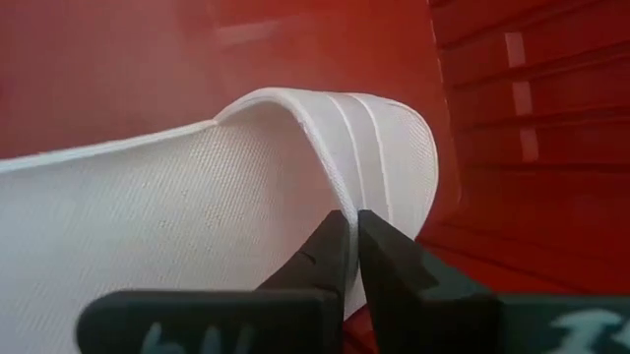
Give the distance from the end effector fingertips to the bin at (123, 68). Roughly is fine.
14 centimetres
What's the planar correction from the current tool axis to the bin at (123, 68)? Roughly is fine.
left by 11 centimetres / up by 5 centimetres
